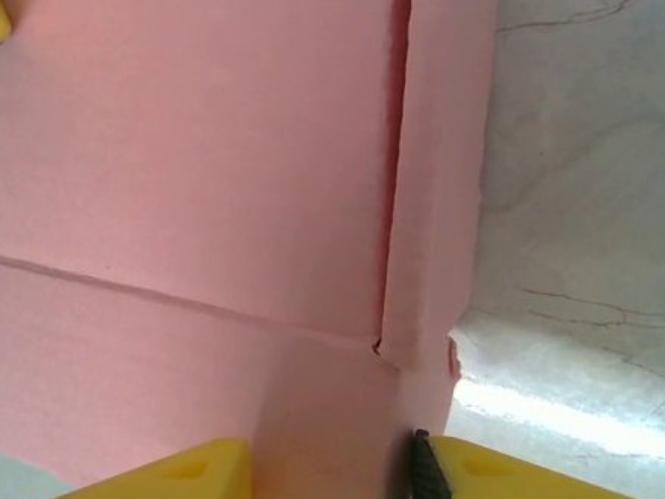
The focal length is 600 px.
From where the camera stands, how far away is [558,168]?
0.347 ft

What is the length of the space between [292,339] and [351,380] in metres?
0.011

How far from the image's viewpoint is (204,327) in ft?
0.320

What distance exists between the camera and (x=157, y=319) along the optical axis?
102mm

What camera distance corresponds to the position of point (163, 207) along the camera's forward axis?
97mm

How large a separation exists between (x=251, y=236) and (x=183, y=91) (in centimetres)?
2.5

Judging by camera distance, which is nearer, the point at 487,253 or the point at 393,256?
the point at 393,256

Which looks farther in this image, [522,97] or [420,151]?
[522,97]

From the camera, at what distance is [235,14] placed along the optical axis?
0.086 meters

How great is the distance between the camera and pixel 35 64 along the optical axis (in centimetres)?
10.4

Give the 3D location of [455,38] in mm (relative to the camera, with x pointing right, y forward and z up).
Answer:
(16, 78, 28)

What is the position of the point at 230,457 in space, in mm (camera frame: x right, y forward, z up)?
(-14, 81, -28)

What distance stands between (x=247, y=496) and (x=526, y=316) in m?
0.061

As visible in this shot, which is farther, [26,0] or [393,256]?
[26,0]

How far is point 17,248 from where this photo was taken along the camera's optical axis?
11.5 centimetres

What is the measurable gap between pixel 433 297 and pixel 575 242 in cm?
3.8

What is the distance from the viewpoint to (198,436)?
0.102 m

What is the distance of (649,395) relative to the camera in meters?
0.109

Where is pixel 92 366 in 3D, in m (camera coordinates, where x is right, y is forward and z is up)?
(-0.045, 0.111, -0.022)

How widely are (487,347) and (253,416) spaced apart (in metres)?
0.051

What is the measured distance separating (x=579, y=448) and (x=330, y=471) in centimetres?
5.5
